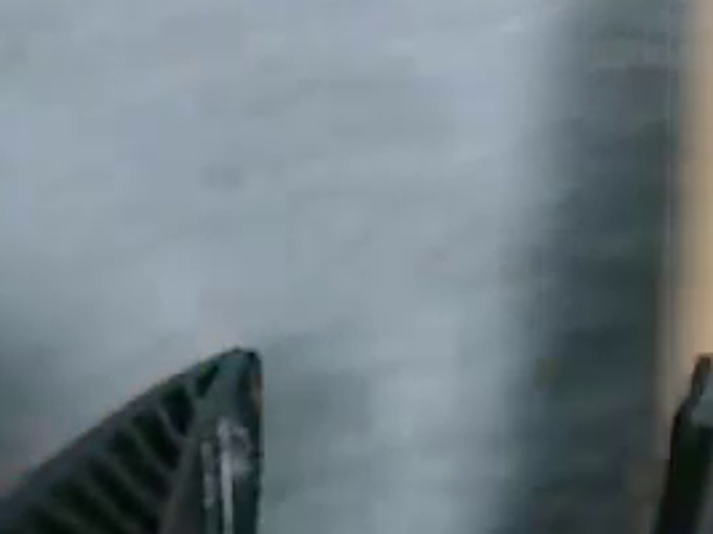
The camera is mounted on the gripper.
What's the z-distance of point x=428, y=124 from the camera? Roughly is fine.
24 centimeters

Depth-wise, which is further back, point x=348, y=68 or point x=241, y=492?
point x=348, y=68

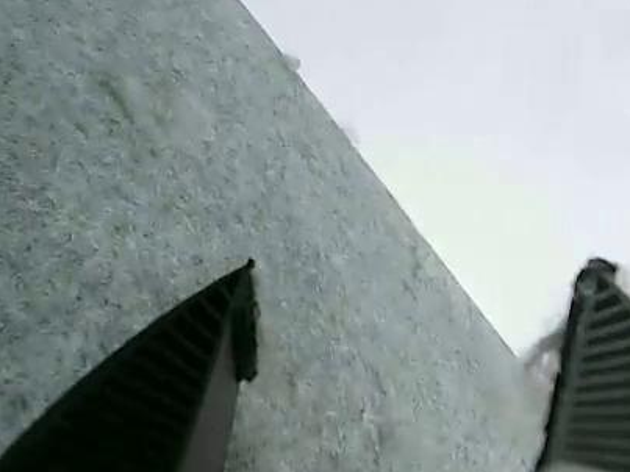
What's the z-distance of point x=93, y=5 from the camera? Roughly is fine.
32 centimeters

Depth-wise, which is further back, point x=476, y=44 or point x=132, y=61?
point x=476, y=44

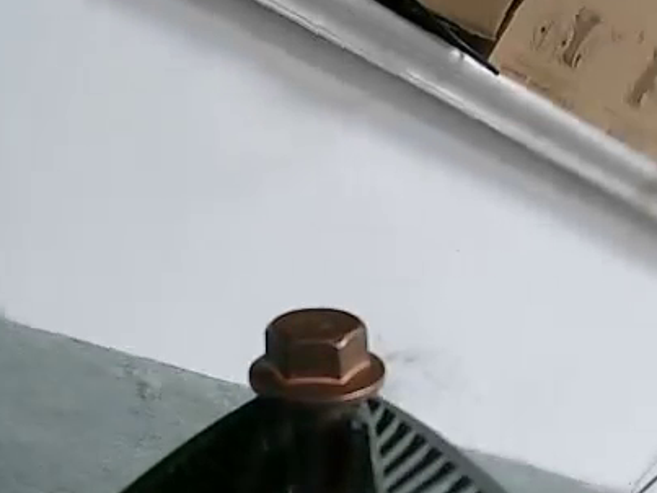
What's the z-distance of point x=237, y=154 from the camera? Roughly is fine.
48 centimeters

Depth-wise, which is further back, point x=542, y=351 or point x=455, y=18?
point x=542, y=351

